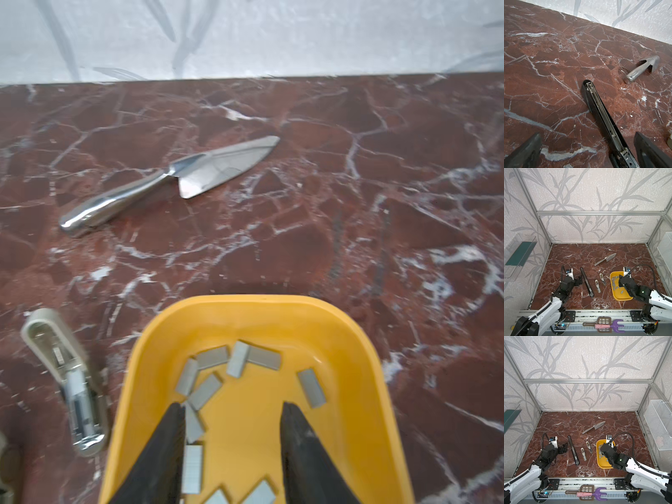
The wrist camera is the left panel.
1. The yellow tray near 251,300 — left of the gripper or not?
No
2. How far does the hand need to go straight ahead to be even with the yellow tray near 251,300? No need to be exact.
11 centimeters
